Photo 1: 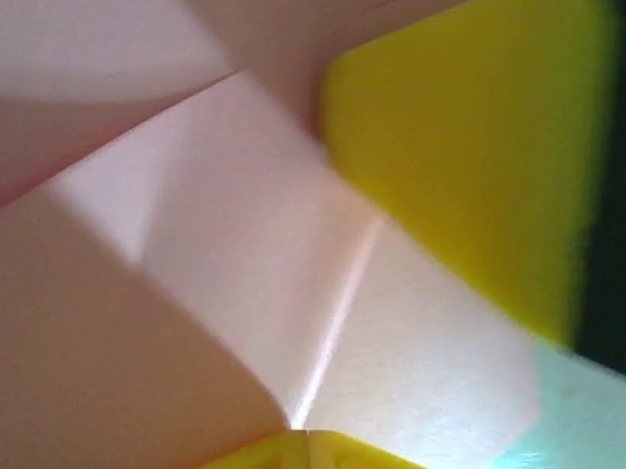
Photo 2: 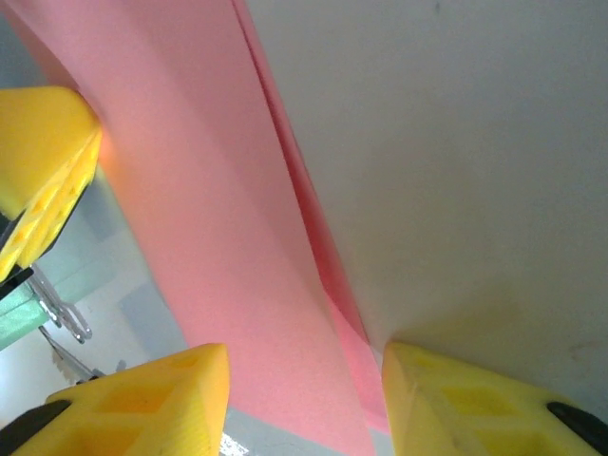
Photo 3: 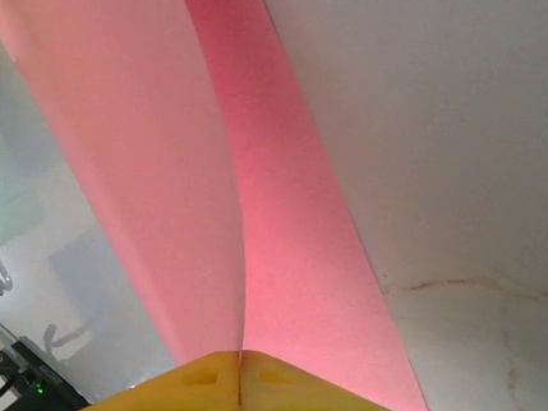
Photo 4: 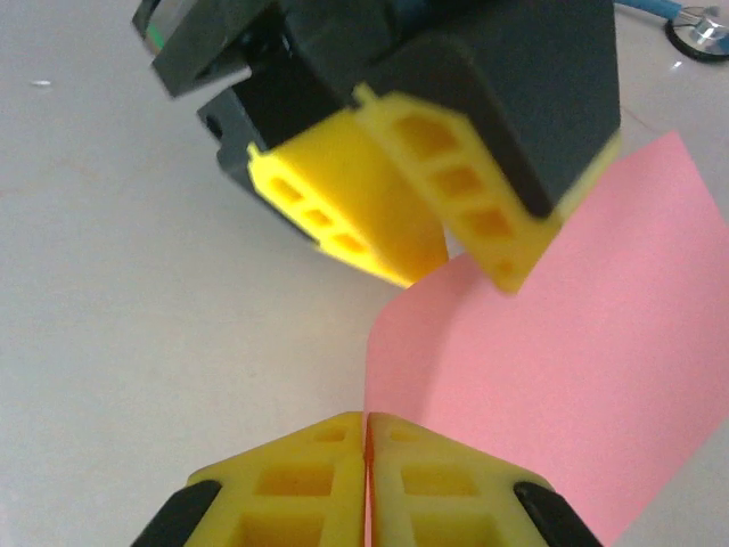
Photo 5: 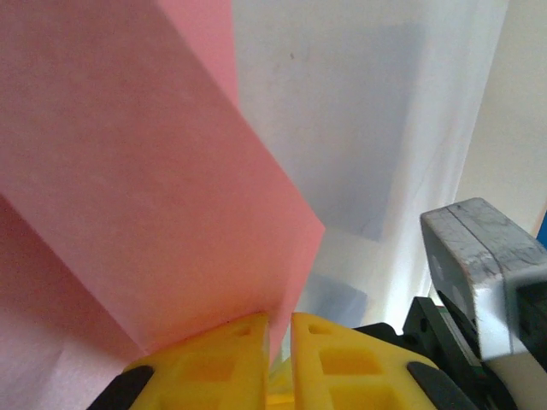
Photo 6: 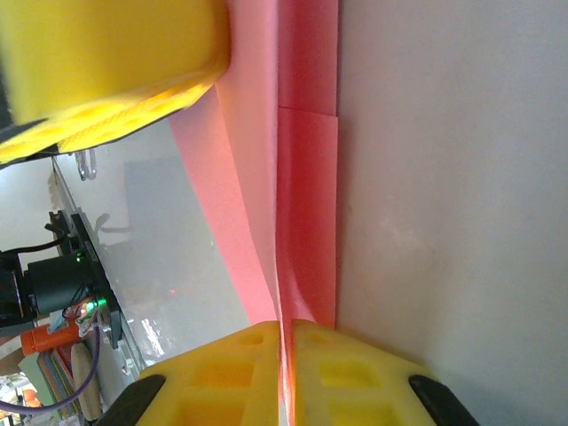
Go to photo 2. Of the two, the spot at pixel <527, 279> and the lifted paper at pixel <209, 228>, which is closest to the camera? the spot at pixel <527, 279>
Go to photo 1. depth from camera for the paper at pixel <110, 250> about 7.1 centimetres
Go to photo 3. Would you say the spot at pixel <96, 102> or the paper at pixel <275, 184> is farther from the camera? the spot at pixel <96, 102>
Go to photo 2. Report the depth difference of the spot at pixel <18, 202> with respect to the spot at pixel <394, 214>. about 2.6 centimetres
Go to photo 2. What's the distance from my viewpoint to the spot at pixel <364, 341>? about 9.6 centimetres
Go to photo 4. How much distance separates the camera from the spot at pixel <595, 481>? about 14.3 centimetres
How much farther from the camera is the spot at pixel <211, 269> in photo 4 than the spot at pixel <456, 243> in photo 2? 8.7 centimetres
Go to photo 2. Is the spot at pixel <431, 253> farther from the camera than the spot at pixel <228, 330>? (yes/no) no
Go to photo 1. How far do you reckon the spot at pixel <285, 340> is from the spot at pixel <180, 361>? about 1.6 centimetres
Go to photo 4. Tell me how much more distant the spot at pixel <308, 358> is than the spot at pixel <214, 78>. about 4.1 centimetres
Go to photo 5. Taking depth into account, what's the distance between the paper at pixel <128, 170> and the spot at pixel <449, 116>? about 35.3 centimetres
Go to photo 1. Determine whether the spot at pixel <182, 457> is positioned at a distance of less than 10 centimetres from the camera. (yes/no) yes
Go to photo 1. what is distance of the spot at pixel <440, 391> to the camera about 11.5 centimetres
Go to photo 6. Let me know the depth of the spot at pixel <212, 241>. about 13.8 centimetres
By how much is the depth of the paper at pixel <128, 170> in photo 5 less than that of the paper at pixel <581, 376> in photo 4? 9.8 centimetres
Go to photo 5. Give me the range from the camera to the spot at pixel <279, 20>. about 9.6 centimetres
